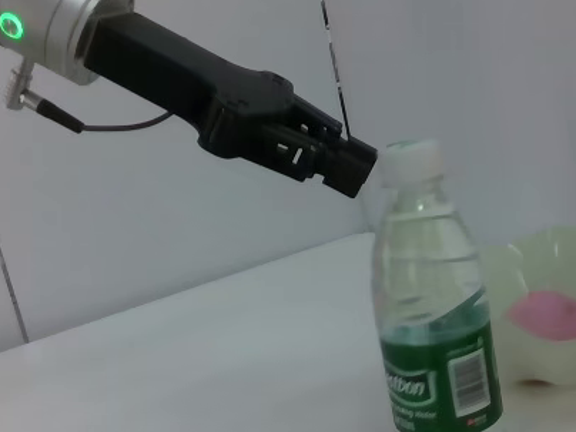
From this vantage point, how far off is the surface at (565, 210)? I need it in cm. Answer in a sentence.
The surface at (565, 210) lies at roughly 75.2 cm from the camera.
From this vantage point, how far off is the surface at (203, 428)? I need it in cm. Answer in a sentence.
The surface at (203, 428) lies at roughly 59.1 cm from the camera.
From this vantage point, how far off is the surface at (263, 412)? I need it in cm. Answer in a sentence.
The surface at (263, 412) lies at roughly 59.4 cm from the camera.
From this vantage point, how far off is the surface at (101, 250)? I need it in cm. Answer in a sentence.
The surface at (101, 250) lies at roughly 93.0 cm from the camera.
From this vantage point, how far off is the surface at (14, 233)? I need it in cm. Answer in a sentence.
The surface at (14, 233) lies at roughly 89.6 cm from the camera.
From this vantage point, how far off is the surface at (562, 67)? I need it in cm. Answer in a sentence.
The surface at (562, 67) lies at roughly 71.1 cm from the camera.
